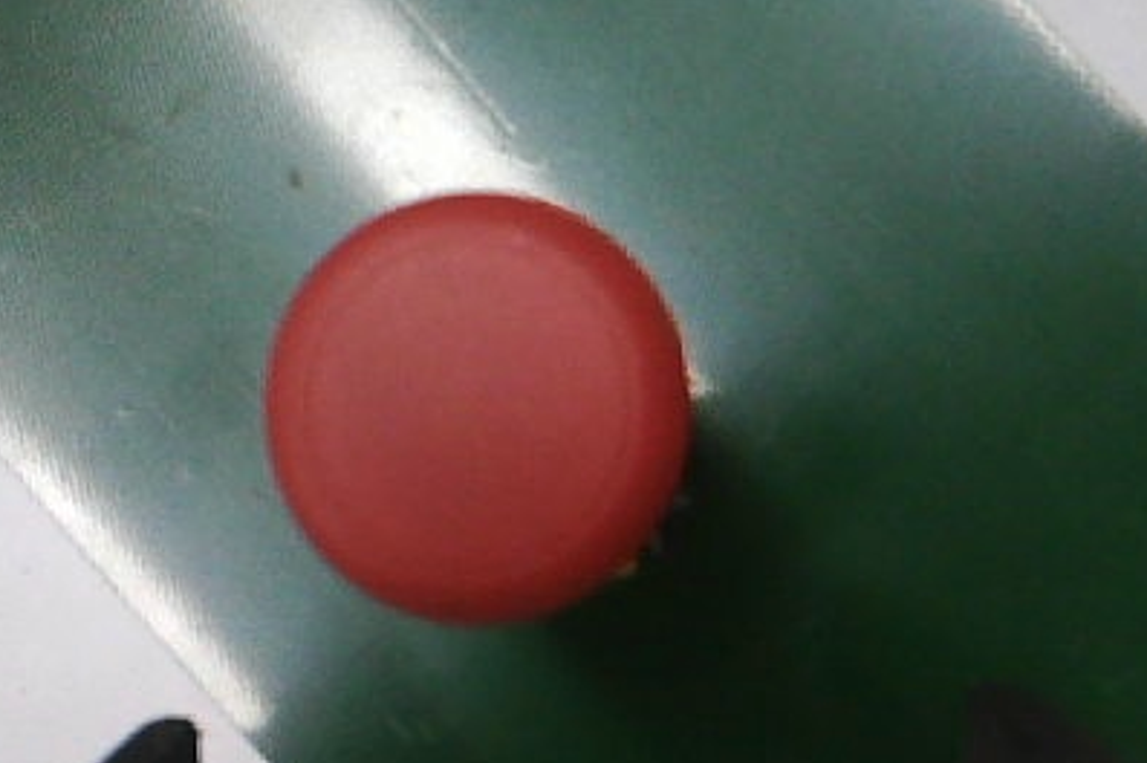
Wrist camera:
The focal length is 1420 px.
Input: Tell me the distance from the camera to the red button seen at 475,380. Report lengths in inches.
Output: 4.1 inches.
Input: Could you tell me whether the red button seen at 475,380 would fit into a gap 2 inches wide?
Output: Yes.
